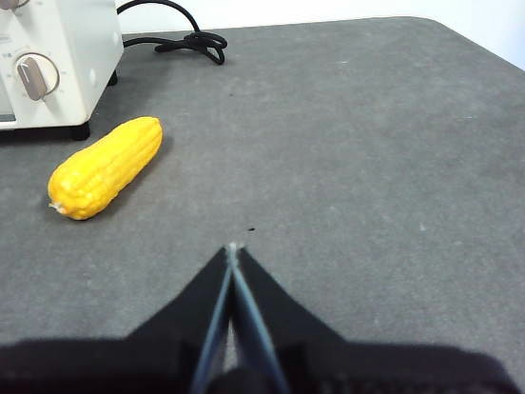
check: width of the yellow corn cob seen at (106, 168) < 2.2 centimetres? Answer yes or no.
No
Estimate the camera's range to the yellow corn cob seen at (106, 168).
~32.7 centimetres
